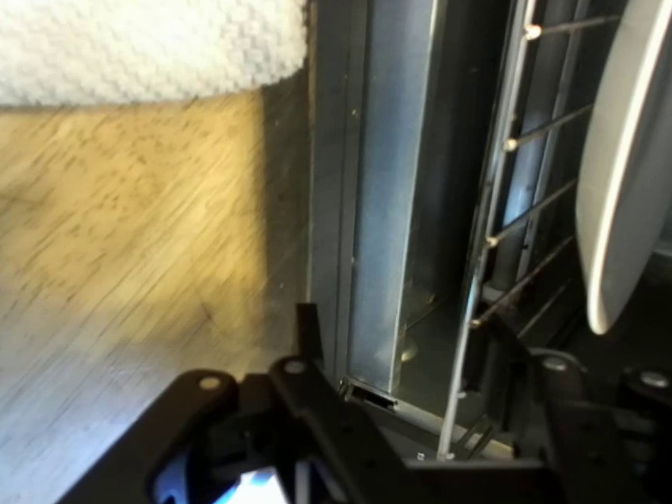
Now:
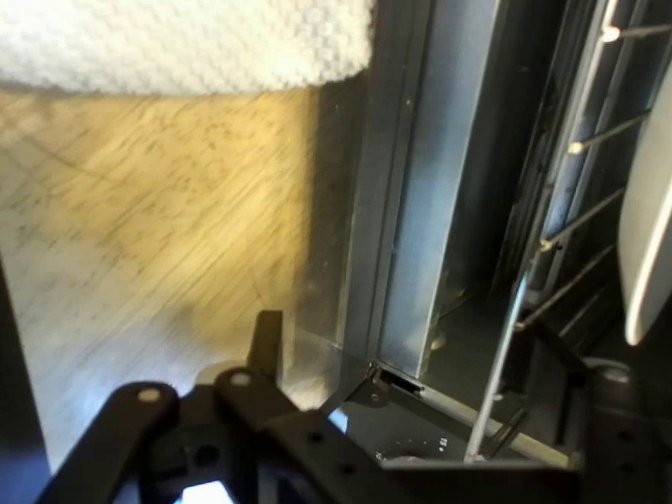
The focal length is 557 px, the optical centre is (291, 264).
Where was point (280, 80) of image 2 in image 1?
[208, 85]
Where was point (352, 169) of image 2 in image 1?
[302, 178]
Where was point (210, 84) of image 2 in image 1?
[128, 92]
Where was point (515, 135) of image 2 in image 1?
[471, 135]
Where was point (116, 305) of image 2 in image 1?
[45, 338]
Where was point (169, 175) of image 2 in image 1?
[95, 193]
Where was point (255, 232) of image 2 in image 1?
[200, 249]
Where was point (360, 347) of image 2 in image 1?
[329, 364]
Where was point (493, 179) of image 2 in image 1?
[452, 182]
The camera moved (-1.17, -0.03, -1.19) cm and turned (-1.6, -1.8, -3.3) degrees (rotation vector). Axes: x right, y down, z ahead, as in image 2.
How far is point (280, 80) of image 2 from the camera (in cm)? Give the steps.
Match in image 1: (208, 85)
Lens distortion: small
With the camera's turn undone = (208, 85) rotated by (1.6, 1.8, 3.3) degrees = (236, 64)
Parallax in x = 236 - 280 = -44 px
Pixels from centre = 236 - 291 = -55 px
Depth = (focal length * move right - pixels from centre * move ahead) / parallax = (557 * (-1.17) - (-55) * (-1.19)) / (-44) = (-651.69 - 65.45) / (-44) = -717.14 / (-44) = 16.3 cm
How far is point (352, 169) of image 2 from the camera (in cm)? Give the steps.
Match in image 1: (302, 178)
Lens distortion: small
With the camera's turn undone = (302, 178) rotated by (1.6, 1.8, 3.3) degrees = (325, 163)
Parallax in x = 325 - 352 = -27 px
Pixels from centre = 325 - 291 = 34 px
Depth = (focal length * move right - pixels from centre * move ahead) / parallax = (557 * (-1.17) - 34 * (-1.19)) / (-27) = (-651.69 - (-40.46)) / (-27) = -611.23 / (-27) = 22.6 cm
